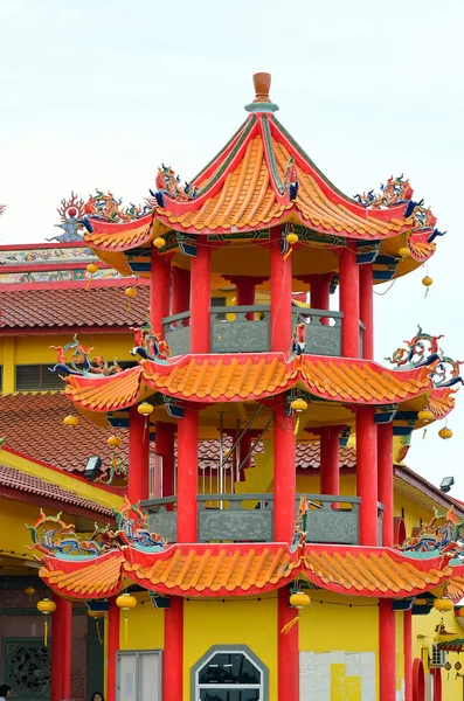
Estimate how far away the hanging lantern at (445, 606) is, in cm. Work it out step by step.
Opposite edges: (433, 605), (453, 605)
Physical size ≈ 33.8 cm
Apparent size = 453 - 433 = 20 px
Focal length ≈ 1770 px
Depth = focal length * physical size / apparent size = 1770 * 33.8 / 20 = 2991.3 cm
